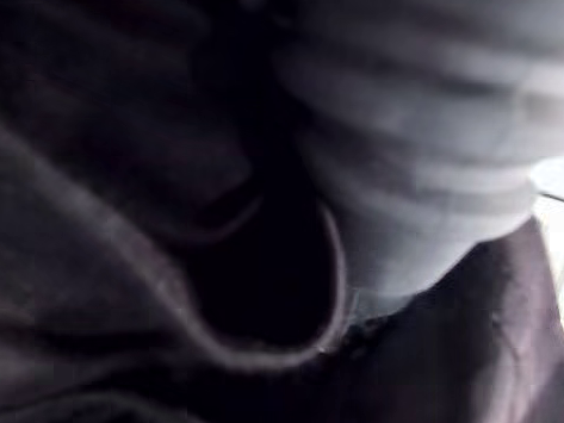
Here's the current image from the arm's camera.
Input: So how far away from us is the spot at pixel (308, 78) in this picture?
Output: 7.2 cm
Input: Give the depth of the spot at pixel (525, 149) relative to the camera.
Output: 6.9 cm
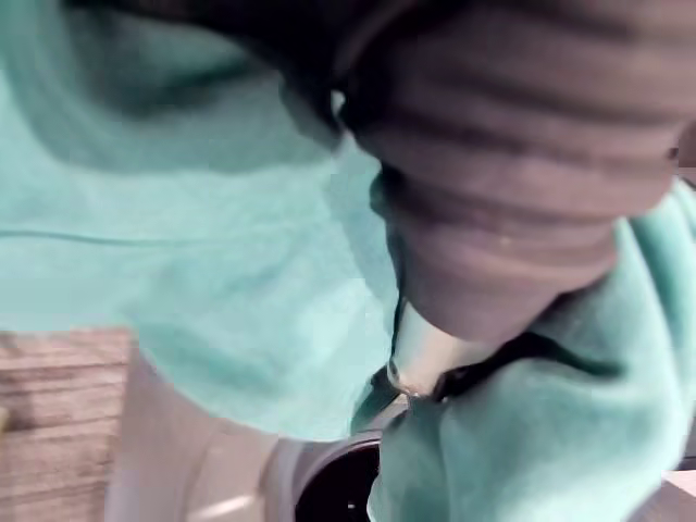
Input: So how far away from us is the spot at pixel (425, 318) in this picture?
Output: 7.4 cm
Input: Give the depth of the spot at pixel (440, 289) relative to the camera.
Output: 6.6 cm
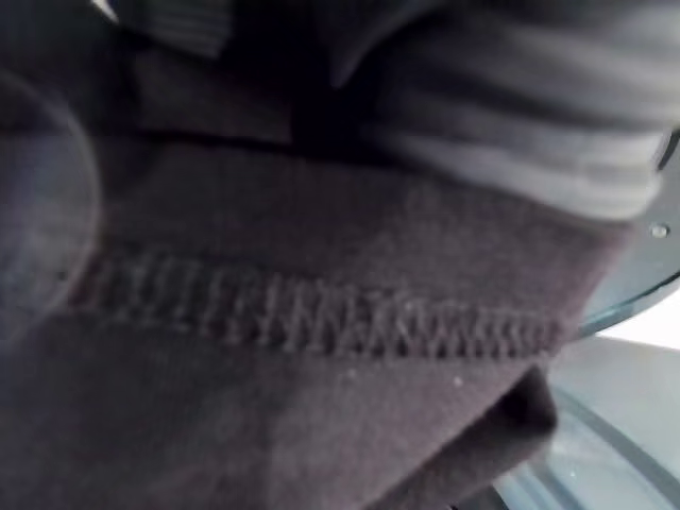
Input: So how far away from us is the spot at pixel (356, 483) in this picture?
Output: 6.2 cm
Input: Give the depth of the spot at pixel (413, 232) relative to the camera.
Output: 5.7 cm
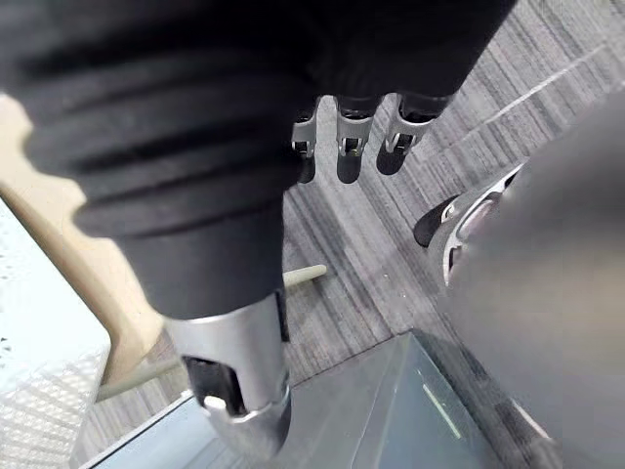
Input: So how far away from us is the spot at pixel (508, 286) in this picture?
Output: 12.2 cm
Input: Give the depth of the spot at pixel (568, 417) relative to the camera.
Output: 10.4 cm
